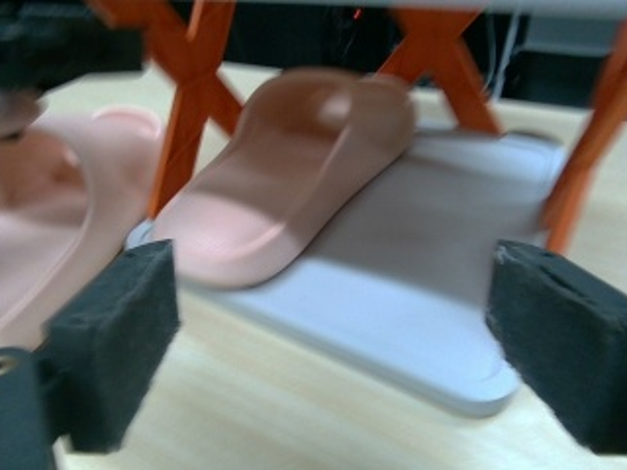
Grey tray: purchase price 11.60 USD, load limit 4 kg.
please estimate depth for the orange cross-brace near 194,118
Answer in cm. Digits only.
30
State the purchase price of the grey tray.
The grey tray's purchase price is 11.60 USD.
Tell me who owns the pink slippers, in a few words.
Can't tell from the photo.
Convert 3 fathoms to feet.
3 fathoms is 18 feet.
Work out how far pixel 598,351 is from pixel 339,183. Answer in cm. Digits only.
22
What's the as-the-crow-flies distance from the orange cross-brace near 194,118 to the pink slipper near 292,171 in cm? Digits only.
8
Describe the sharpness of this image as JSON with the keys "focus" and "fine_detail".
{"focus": "soft", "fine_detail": "low"}
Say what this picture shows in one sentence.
A gripper's dark fingers frame a pale pink slipper resting on a light grey tray beneath an orange cross-braced frame, with another pink slipper at the left, on a light wood-look surface.
